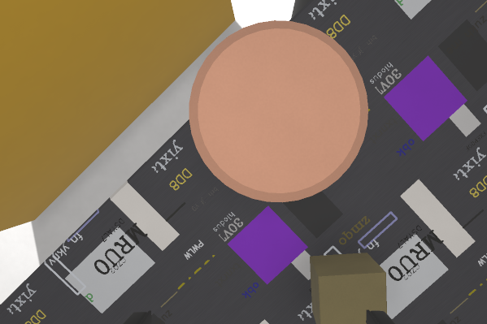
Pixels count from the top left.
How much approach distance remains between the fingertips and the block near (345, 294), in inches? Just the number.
2.9
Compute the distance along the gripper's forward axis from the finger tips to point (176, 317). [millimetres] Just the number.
118
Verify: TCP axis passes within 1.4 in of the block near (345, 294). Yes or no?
no
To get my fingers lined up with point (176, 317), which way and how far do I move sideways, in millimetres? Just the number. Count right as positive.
-61
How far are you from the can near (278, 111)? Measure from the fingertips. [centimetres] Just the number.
8.0
